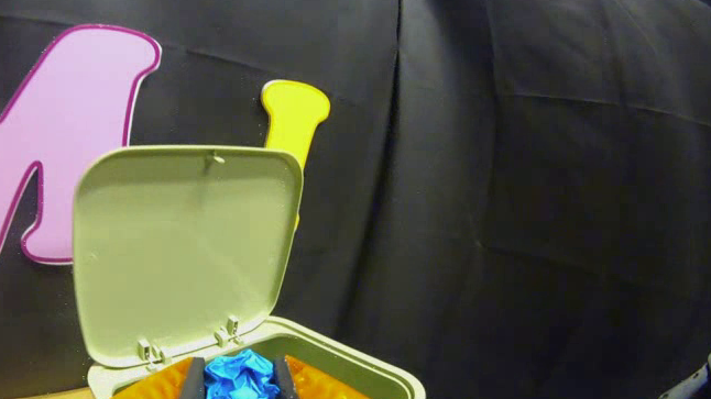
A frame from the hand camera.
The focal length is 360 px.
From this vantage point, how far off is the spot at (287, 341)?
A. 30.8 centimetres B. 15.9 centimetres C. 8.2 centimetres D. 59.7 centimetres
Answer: A.
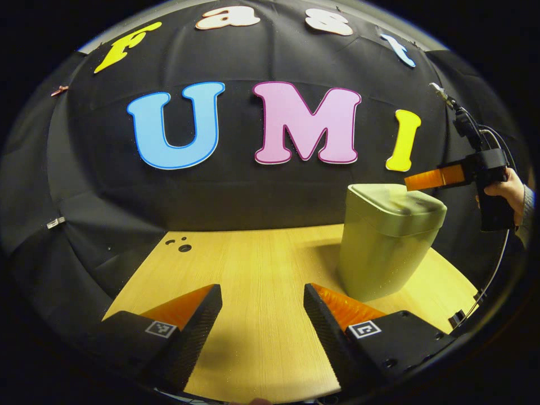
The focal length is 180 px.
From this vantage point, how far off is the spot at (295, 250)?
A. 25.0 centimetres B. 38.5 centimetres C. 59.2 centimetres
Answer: C.
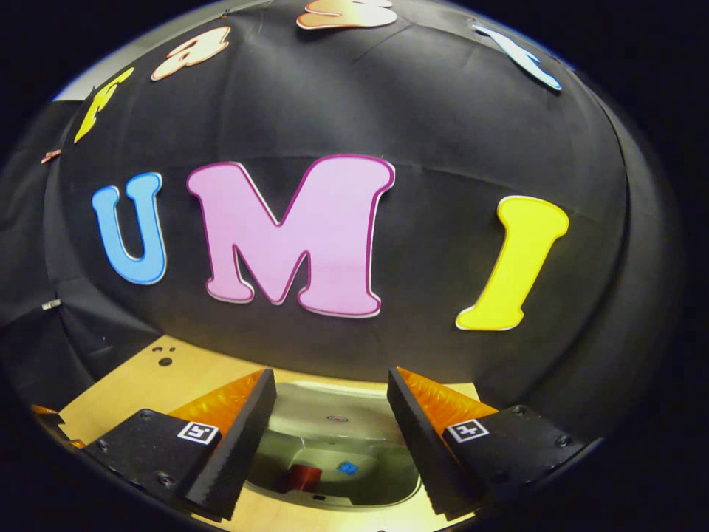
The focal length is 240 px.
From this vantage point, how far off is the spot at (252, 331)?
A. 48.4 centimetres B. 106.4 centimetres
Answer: A.
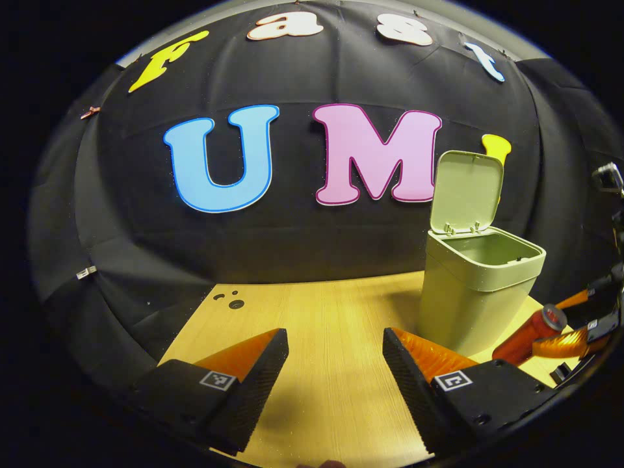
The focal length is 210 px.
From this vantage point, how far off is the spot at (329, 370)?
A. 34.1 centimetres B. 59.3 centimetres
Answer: A.
